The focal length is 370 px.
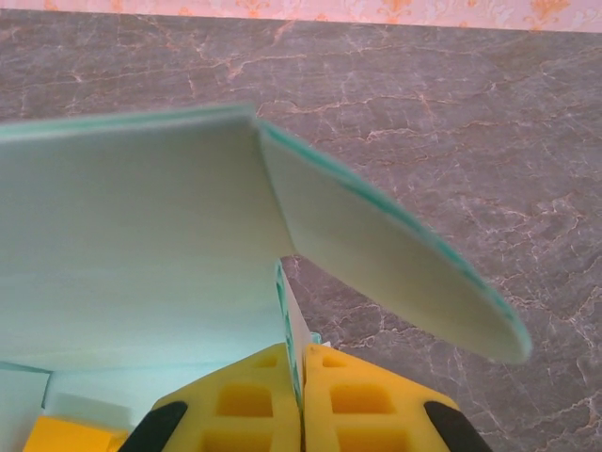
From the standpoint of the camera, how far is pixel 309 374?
0.074 metres

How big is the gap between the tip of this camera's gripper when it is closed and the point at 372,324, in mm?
131

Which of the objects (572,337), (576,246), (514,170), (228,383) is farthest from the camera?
(514,170)

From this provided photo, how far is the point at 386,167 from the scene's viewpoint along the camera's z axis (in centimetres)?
27.5

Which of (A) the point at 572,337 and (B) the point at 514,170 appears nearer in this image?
(A) the point at 572,337

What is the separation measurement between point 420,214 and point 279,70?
184mm

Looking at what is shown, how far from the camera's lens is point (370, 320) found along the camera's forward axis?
0.711 ft

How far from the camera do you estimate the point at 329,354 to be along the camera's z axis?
0.083 meters

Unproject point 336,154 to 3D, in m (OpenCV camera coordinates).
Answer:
(0.024, -0.052, 0.280)

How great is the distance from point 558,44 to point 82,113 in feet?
1.447

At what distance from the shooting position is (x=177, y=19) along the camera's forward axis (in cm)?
36.9

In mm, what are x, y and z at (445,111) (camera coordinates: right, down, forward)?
(117, -93, 305)

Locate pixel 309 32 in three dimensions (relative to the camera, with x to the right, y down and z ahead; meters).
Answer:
(0.005, -0.187, 0.360)

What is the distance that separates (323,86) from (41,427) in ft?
0.966

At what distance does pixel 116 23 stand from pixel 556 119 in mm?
419

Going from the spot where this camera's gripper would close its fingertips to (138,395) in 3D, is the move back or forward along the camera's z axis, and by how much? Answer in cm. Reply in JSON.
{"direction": "forward", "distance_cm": 8.3}

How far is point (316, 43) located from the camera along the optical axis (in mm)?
350

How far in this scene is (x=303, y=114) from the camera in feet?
0.991

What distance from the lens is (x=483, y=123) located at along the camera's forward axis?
29.9 centimetres

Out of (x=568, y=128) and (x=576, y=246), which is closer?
(x=576, y=246)

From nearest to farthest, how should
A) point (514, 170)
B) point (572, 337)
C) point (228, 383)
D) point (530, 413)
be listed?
point (228, 383)
point (530, 413)
point (572, 337)
point (514, 170)

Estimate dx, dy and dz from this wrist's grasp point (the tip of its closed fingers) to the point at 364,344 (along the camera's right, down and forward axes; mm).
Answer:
(34, 34, 117)

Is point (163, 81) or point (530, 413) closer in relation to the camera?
point (530, 413)

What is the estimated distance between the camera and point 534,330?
0.703ft

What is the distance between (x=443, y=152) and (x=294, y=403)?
260 mm

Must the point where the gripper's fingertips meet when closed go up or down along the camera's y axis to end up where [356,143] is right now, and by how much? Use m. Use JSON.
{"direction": "up", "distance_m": 0.097}

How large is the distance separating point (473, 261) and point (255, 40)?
280 millimetres
